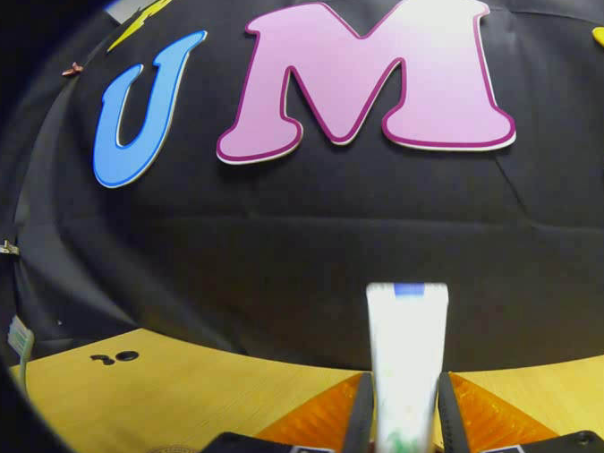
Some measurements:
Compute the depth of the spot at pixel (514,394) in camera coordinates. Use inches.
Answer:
Looks like 8.1 in.
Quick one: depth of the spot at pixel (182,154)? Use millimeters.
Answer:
It's roughly 407 mm from the lens.
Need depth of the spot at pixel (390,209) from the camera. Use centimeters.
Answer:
The spot at pixel (390,209) sits about 30.5 cm away.
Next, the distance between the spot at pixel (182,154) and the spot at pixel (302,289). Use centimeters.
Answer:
Best guess: 29.1 cm.
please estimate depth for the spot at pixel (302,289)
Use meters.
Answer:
0.372 m.
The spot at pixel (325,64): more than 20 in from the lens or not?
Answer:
no
